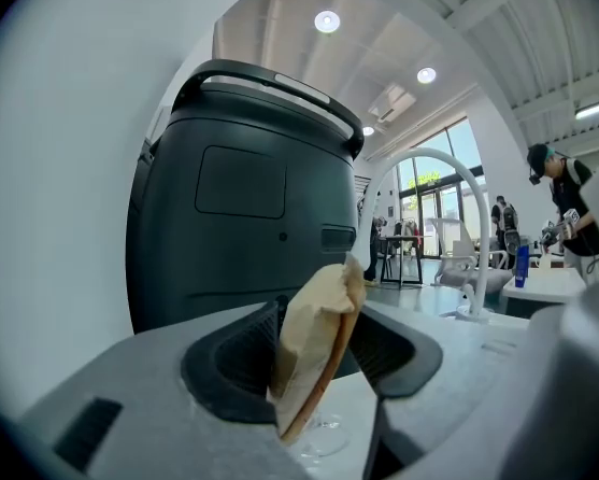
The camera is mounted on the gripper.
Estimate the camera's range to the spot at x=461, y=276. [feet]
2.5 feet.
Tell me if the spot at x=407, y=141 is farther away than the spot at x=372, y=133. Write 1 for yes and 0 for no.
0
Depth to the spot at x=403, y=83, please. [feet]
9.1 feet.
How far does the spot at x=295, y=365 lie from the point of view of this shot? [feet]
0.3 feet.
Distance from camera: which is greater, the spot at x=288, y=122 or the spot at x=433, y=251?
The spot at x=433, y=251.
